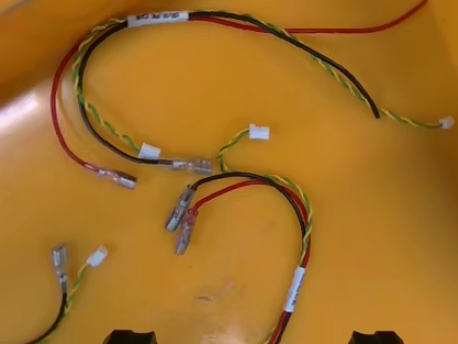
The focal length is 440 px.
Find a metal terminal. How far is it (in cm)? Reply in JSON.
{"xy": [186, 198], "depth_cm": 18.5}
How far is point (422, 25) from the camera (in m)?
0.176
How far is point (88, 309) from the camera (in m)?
0.202
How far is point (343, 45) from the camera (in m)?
0.177
